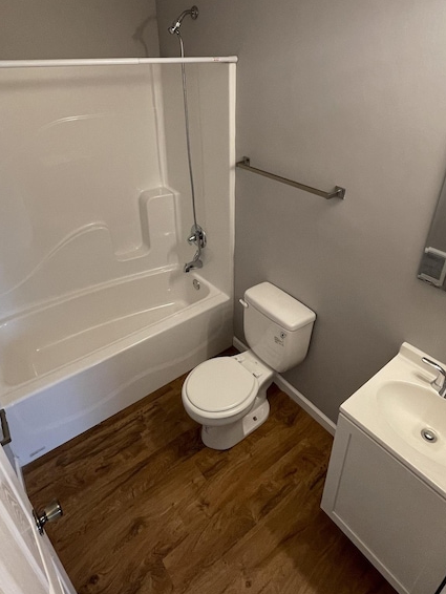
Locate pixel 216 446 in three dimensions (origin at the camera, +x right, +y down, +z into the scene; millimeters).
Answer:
(-32, 716, 2042)

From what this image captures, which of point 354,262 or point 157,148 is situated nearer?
point 354,262

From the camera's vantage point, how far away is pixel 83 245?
246cm

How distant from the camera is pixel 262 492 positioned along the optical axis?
1905mm

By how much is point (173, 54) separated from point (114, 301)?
160 cm

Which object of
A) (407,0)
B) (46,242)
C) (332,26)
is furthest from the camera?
(46,242)

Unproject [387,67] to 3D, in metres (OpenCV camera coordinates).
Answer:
(0.54, -0.76, 1.18)

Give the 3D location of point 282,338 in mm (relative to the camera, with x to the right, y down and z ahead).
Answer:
(286, 183, 1909)

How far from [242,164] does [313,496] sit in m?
1.57

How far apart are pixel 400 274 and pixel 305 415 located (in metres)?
1.08

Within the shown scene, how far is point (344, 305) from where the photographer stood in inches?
68.0

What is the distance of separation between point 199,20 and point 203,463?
7.16ft

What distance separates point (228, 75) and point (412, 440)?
5.41 feet

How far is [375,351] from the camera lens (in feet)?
5.57

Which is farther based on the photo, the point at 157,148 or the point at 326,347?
the point at 157,148

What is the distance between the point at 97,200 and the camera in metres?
2.39

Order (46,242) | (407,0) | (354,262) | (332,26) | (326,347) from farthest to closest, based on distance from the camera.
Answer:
(46,242), (326,347), (354,262), (332,26), (407,0)

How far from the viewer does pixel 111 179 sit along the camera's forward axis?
238cm

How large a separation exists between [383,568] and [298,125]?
171cm

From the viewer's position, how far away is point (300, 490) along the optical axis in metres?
1.91

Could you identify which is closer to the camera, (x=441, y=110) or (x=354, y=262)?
(x=441, y=110)

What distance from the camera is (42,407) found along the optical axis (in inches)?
74.3

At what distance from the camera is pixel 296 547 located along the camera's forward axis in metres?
1.74
